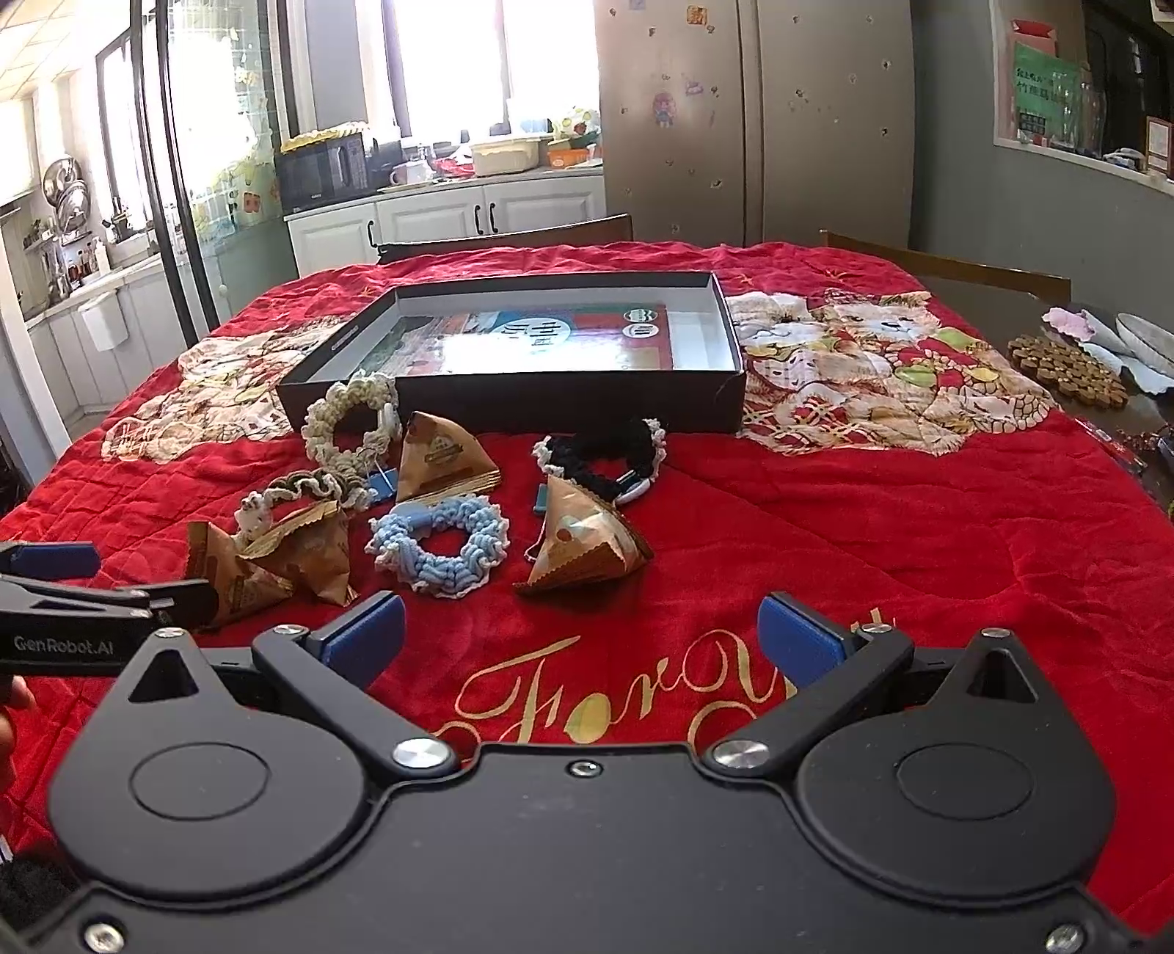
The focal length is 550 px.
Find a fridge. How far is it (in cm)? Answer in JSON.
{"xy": [756, 120], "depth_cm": 122.0}
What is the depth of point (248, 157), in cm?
172.7
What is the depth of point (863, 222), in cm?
131.7
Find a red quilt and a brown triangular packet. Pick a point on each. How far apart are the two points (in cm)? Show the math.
Red quilt: pixel (1025, 531), depth ~ 22.3 cm
Brown triangular packet: pixel (446, 461), depth ~ 28.7 cm
Difference across the image ~ 31.5 cm
Depth difference = 28.7 - 22.3 = 6.4 cm
Distance = sqrt(difference across the image**2 + depth difference**2) = sqrt(31.5**2 + 6.4**2) = 32.1 cm
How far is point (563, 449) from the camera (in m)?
0.278
